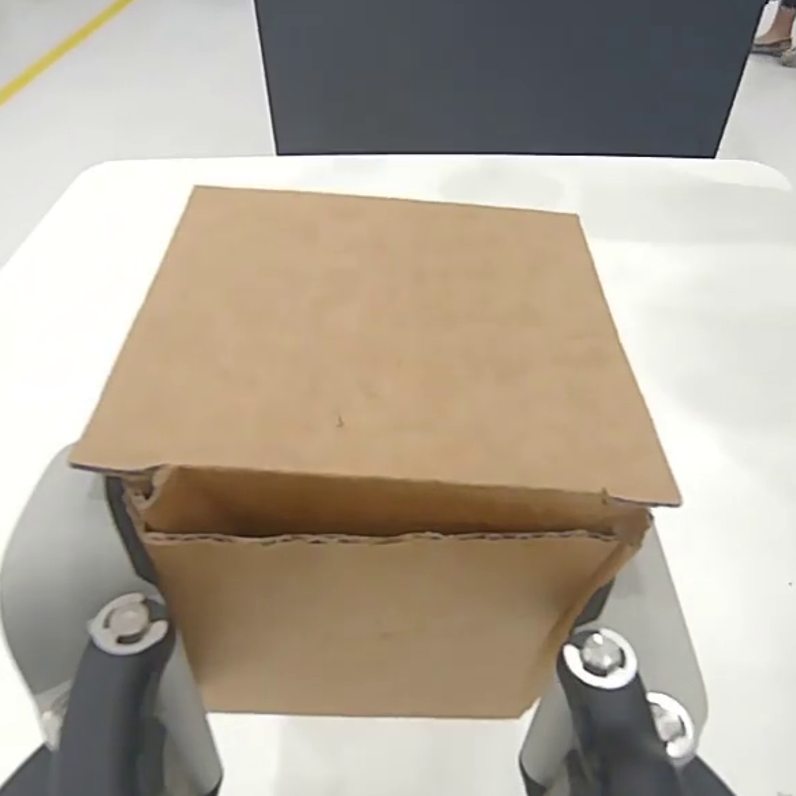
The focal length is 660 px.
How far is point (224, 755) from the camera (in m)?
0.25
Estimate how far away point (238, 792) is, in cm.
24.1
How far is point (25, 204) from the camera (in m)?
1.96
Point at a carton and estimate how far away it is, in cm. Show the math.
Position in the image: (373, 406)
Edges: (76, 444), (669, 466)
Span in pixels = √((669 − 76)² + (466 − 444)²) = 593 px
Real span ≈ 8.1 cm
Distance from the camera = focal length × real span / span in pixels = 660 × 8.1 / 593 = 9.0 cm
